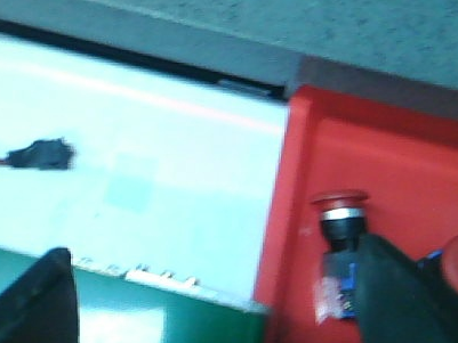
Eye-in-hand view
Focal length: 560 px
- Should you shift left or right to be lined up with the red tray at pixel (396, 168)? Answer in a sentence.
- The red tray at pixel (396, 168) is positioned to the gripper's right.
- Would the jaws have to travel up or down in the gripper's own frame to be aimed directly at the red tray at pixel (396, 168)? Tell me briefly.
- It's down.
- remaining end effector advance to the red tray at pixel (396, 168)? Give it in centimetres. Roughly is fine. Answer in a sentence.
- The along-axis distance from the fingertips to the red tray at pixel (396, 168) works out to 27 cm.
